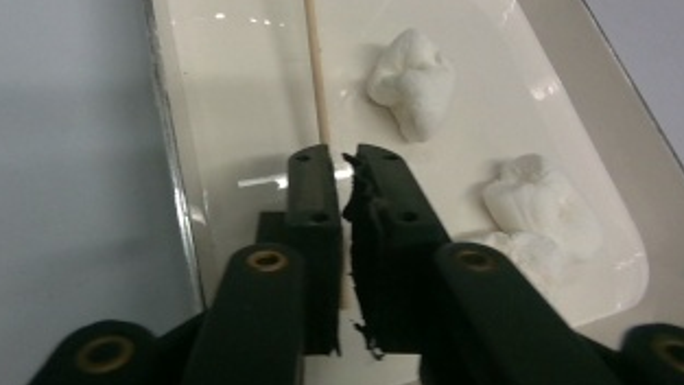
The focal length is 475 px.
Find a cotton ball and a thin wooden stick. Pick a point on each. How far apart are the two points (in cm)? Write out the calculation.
Cotton ball: pixel (412, 82), depth: about 12.7 cm
Thin wooden stick: pixel (311, 25), depth: about 14.0 cm
Offset in the image plane: about 3.3 cm
Depth offset = 14.0 - 12.7 = 1.3 cm
Straight-line distance = sqrt(offset in the image plane^2 + depth offset^2) = sqrt(3.3^2 + 1.3^2) = 3.5 cm
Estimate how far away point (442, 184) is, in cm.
13.2
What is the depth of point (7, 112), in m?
0.103
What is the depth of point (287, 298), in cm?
6.1
